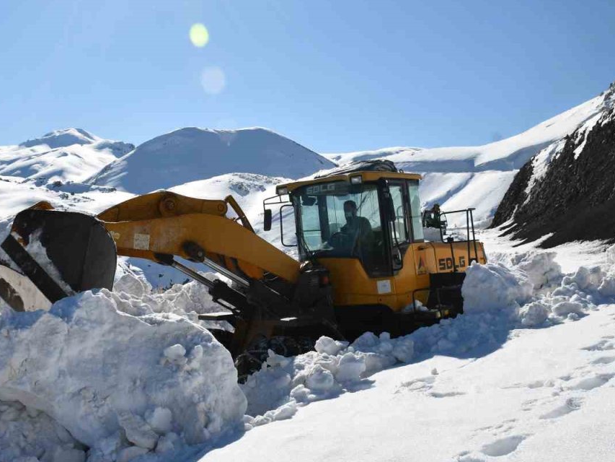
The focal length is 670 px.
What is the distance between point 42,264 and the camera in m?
5.18

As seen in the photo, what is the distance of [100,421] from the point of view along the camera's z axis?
416 cm

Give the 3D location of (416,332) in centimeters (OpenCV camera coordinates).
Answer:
(105, 98, 659)

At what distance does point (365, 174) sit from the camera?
755cm

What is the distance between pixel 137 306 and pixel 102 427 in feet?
3.17

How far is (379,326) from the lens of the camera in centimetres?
763

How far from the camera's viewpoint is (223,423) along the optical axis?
14.1 feet

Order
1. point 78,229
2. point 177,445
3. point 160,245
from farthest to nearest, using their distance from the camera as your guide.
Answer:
point 160,245 → point 78,229 → point 177,445

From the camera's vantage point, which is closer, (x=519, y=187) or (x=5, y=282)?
(x=5, y=282)

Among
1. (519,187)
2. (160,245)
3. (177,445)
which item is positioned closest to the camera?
(177,445)

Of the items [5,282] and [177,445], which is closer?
[177,445]

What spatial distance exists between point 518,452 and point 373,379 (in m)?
2.39

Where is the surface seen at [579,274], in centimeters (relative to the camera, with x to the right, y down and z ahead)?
(288, 46, 731)

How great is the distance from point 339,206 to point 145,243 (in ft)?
8.10

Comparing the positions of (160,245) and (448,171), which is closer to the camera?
(160,245)

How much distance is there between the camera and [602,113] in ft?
108

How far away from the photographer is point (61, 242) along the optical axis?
521 cm

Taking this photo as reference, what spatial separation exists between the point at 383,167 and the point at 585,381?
14.7 ft

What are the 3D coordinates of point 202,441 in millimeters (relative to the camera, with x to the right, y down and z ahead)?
(-650, 1297, 4109)

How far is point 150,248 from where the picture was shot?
6245 millimetres

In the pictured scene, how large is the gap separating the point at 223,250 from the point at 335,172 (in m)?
1.84

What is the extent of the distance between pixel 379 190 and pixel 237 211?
5.58 feet

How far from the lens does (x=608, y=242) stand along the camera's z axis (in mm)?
17625
